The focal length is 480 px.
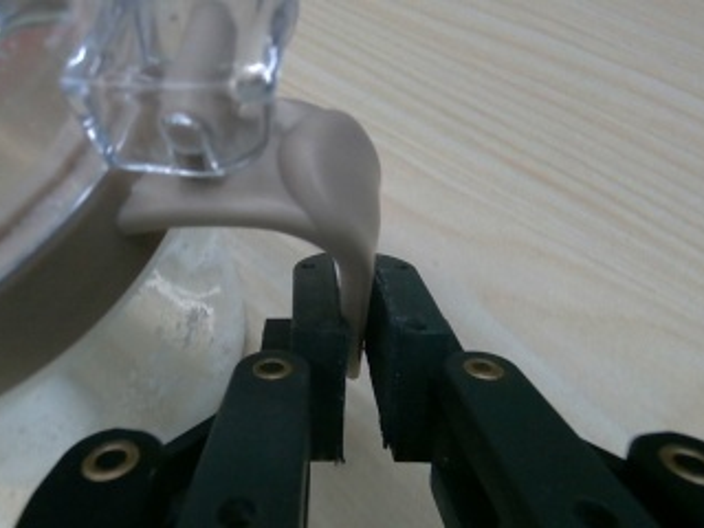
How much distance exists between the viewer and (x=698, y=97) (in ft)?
0.64

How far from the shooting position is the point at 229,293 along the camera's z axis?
12.7 centimetres

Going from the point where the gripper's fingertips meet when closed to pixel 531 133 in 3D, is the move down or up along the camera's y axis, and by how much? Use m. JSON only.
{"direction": "up", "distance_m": 0.054}

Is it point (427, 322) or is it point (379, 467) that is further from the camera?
point (379, 467)

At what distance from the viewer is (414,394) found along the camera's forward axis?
7.7cm

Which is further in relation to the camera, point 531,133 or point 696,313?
point 531,133

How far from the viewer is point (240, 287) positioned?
0.442 feet

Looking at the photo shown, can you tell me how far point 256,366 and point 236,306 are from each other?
0.06 meters

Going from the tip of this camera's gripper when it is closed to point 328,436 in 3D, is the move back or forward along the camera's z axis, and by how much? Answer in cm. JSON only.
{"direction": "back", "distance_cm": 3.6}

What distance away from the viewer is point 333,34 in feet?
0.66

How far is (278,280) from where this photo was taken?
13.9 cm

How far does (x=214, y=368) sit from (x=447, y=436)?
0.209ft

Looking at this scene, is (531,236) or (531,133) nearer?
(531,236)

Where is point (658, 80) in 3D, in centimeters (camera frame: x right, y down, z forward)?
(12.0, -7.3, 19.9)

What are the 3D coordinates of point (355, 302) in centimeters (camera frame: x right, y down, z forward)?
(0.0, 0.7, 8.7)

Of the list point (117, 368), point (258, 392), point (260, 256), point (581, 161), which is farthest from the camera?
point (581, 161)

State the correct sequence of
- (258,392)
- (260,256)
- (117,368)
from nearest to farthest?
(258,392)
(117,368)
(260,256)

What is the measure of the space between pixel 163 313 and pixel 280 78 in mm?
110

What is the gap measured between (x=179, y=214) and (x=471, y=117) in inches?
5.58

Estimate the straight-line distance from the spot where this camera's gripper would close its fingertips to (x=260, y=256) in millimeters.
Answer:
42

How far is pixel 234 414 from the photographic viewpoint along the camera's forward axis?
0.06 meters

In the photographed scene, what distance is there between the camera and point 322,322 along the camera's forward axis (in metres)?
0.08

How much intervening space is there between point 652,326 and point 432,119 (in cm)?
9.8

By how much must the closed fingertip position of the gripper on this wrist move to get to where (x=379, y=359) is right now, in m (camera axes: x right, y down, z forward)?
(0.006, 0.010, -0.028)

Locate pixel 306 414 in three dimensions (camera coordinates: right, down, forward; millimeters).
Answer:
(-6, 20, 62)

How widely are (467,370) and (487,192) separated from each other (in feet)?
0.35

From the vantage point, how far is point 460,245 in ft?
0.51
